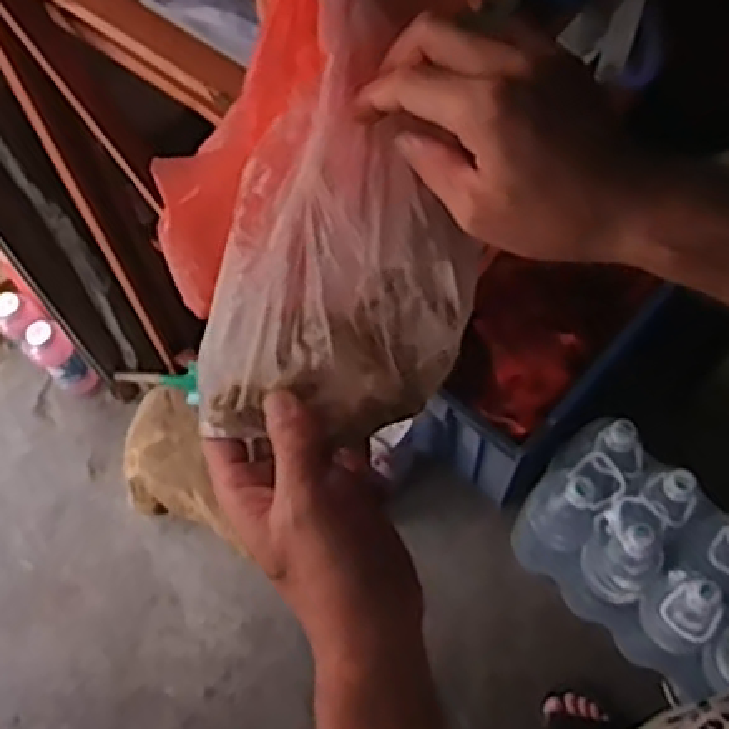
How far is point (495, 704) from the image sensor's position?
1.611m

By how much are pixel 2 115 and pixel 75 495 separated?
0.909m

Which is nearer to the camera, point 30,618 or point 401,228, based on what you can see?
point 401,228

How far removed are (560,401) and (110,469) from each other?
0.840m

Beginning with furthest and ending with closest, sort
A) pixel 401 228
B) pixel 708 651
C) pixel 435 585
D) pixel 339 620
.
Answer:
1. pixel 435 585
2. pixel 708 651
3. pixel 401 228
4. pixel 339 620

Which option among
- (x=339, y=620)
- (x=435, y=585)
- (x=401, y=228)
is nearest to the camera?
(x=339, y=620)

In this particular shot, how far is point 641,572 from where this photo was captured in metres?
1.335

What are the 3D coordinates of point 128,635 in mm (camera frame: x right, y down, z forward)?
(-402, 460, 1634)

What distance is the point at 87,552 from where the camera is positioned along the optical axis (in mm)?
1695

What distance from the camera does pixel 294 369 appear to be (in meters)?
0.443

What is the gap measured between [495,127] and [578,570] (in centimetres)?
116.8

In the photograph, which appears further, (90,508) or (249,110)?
(90,508)

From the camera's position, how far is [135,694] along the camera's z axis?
5.222ft

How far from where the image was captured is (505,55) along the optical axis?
15.63 inches

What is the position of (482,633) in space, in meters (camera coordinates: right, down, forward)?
(0.202, 0.459, 1.634)

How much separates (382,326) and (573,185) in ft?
0.406

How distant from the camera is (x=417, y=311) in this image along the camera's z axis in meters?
0.472

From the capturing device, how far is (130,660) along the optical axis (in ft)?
5.301

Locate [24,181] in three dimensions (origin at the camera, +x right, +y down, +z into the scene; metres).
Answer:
(-0.412, -0.221, 1.129)

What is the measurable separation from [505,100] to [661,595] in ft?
3.670

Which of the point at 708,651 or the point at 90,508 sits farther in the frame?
the point at 90,508

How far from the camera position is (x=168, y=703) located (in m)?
1.580
